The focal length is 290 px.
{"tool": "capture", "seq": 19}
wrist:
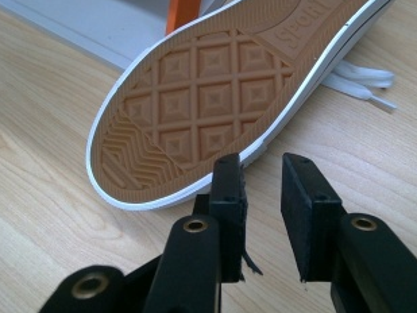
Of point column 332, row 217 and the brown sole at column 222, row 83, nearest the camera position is point column 332, row 217.
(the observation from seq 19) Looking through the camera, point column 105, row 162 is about 18.4 cm away.
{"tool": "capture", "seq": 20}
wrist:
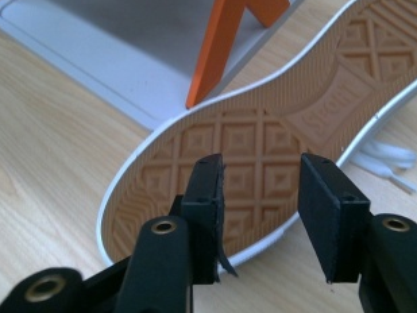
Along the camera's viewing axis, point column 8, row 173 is 24.1 cm out.
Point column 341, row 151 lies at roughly 15.1 cm from the camera.
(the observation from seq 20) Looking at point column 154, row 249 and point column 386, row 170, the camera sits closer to point column 154, row 249.
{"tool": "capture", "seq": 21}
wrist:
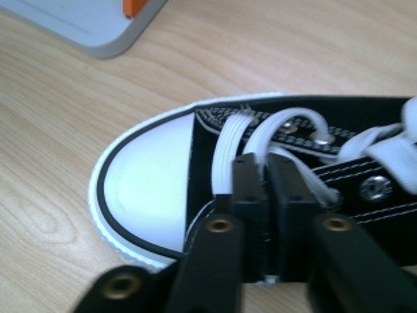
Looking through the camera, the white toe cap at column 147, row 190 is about 16.5 cm away.
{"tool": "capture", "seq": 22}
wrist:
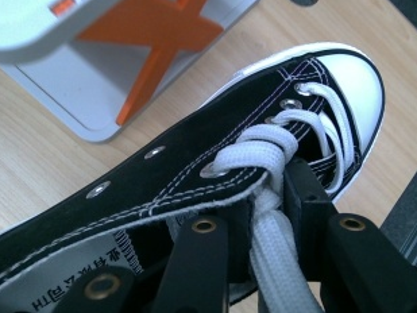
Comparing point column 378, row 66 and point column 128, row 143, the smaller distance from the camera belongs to point column 128, row 143.
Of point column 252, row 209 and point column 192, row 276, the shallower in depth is point column 192, row 276.
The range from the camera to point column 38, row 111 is 28.1 cm.
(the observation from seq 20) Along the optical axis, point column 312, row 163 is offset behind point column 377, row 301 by 2.8 cm.
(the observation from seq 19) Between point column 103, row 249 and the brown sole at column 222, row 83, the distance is 13.2 cm.
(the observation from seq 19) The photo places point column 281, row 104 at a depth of 15.5 cm.
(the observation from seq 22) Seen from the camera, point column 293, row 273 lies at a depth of 6.6 cm.
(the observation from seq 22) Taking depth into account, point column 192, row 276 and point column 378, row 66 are 37.9 cm apart.
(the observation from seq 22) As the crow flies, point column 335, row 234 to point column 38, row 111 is 28.9 cm.
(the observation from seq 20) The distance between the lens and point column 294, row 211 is 14.8 cm.
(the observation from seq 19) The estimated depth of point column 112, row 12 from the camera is 25.9 cm.
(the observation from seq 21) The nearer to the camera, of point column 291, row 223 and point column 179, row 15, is point column 291, row 223.
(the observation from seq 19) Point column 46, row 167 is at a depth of 22.7 cm.
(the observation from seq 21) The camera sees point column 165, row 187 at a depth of 16.4 cm.
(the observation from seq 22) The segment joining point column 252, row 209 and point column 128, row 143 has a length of 22.1 cm.
